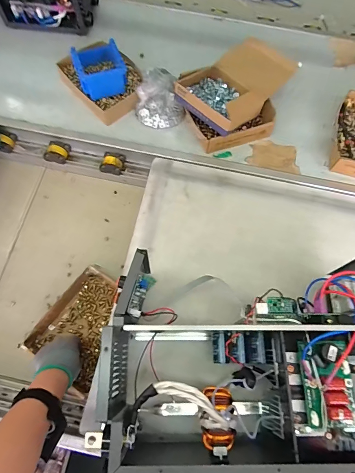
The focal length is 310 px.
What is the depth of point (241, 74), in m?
0.731
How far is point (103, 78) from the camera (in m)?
0.731
